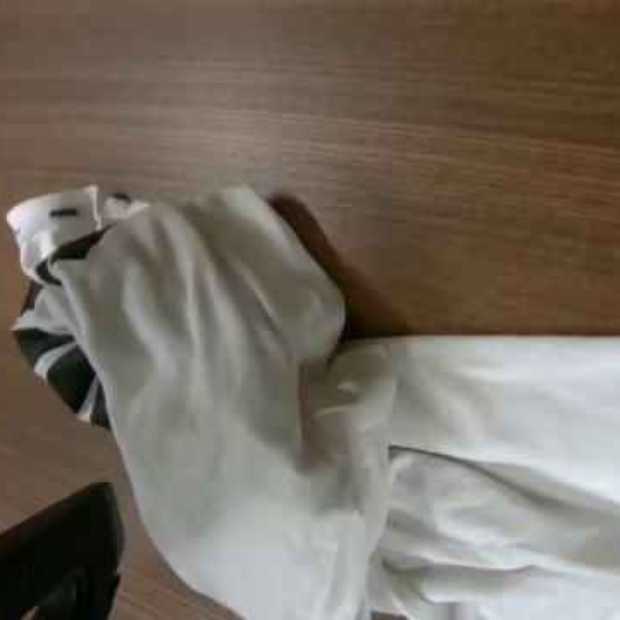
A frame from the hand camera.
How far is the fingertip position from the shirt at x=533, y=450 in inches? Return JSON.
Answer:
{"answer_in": 6.5}
